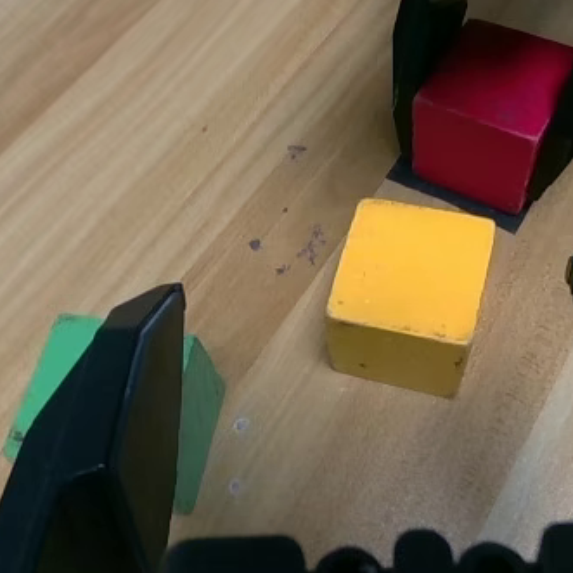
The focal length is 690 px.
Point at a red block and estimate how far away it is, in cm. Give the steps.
Location: (487, 116)
Edge pixels: (453, 192), (518, 31)
Span in the image = sqrt((518 - 453)^2 + (192 - 31)^2) = 174 px
Physical span: about 5.6 cm
Distance from the camera = focal length * physical span / span in the image = 690 * 5.6 / 174 = 22.2 cm
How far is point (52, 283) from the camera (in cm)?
23.9
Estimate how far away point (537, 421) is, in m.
0.197
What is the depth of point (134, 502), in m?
0.083
